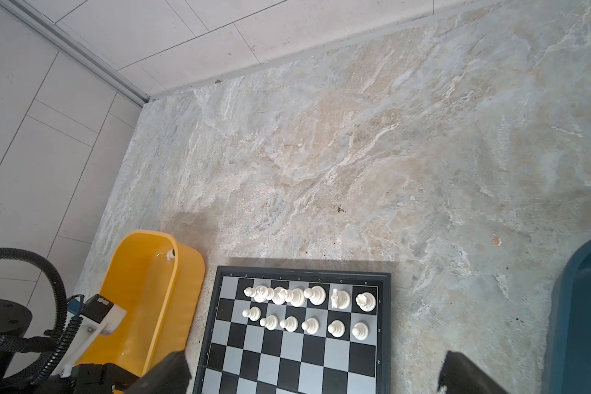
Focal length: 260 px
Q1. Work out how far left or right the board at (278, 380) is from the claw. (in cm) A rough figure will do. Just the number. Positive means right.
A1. -4

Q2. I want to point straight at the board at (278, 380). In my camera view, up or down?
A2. down

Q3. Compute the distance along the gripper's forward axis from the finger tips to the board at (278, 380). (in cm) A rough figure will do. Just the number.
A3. 13

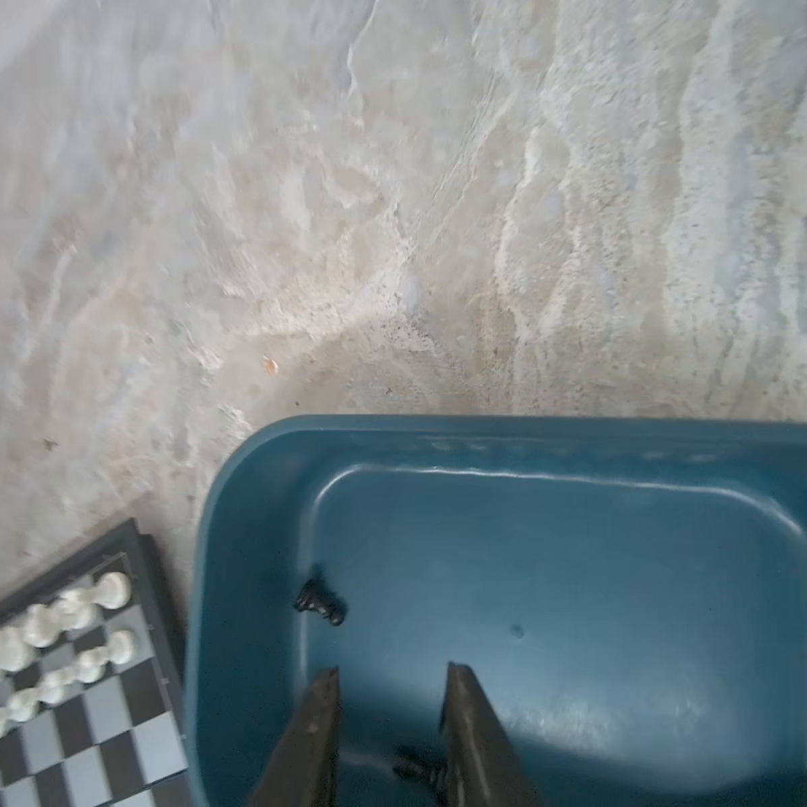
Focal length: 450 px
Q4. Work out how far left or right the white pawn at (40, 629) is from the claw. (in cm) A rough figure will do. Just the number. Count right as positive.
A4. -20

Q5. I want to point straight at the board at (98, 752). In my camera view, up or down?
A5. down

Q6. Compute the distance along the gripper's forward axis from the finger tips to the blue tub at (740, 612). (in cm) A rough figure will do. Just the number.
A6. 6

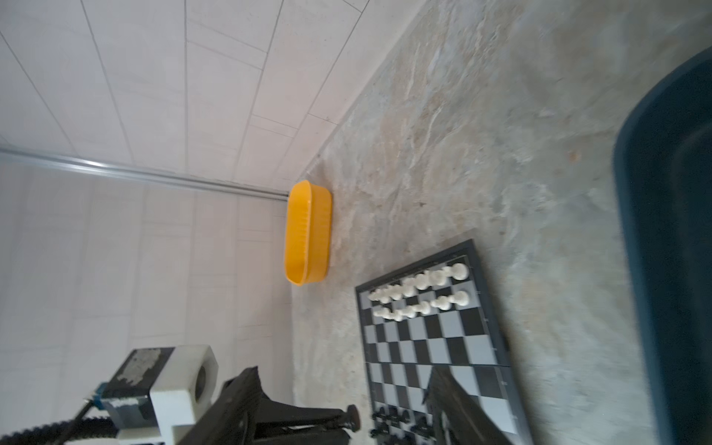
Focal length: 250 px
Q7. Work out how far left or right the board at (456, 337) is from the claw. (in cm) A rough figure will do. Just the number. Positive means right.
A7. +14

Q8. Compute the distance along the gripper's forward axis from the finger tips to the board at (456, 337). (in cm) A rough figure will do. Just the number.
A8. 15

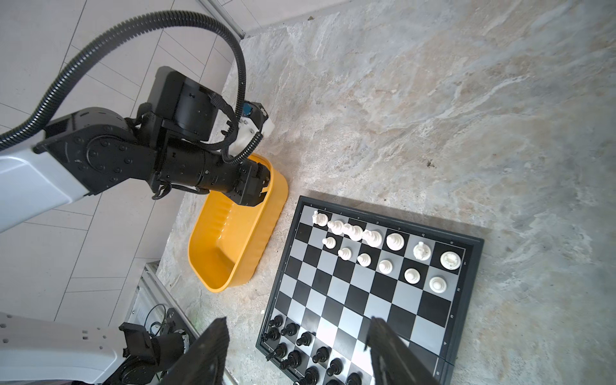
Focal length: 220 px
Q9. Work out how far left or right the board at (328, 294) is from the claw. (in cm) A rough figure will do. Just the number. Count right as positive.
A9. +5

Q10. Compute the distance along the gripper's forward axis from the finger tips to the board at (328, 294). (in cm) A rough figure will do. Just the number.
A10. 16

